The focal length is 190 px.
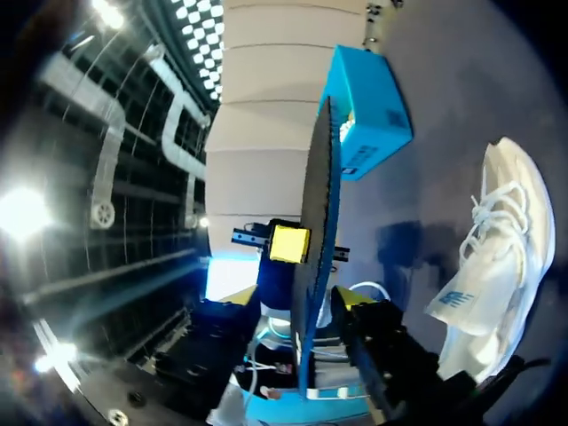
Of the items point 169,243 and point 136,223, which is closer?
point 136,223

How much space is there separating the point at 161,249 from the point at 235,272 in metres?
4.239

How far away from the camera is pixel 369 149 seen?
0.401 metres

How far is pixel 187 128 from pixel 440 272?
21.980 feet

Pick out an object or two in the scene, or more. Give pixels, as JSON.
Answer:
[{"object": "insole", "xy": [316, 240]}]

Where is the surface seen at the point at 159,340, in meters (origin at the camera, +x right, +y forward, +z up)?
(-4.273, 3.661, -3.796)

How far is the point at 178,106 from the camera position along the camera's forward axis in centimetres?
404.8

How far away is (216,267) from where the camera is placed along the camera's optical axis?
1.734 metres

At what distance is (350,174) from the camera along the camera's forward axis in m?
0.599

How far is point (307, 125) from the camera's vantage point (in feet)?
5.899

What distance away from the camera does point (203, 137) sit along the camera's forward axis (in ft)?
18.784

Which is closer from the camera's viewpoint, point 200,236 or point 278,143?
point 278,143

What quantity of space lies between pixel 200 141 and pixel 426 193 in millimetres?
7033

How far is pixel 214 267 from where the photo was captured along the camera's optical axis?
5.683ft

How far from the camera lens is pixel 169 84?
3.274m

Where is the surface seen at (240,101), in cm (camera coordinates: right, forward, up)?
(-67.4, 186.8, 141.0)

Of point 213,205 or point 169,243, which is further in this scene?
point 169,243

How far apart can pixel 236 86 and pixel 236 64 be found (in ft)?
0.982
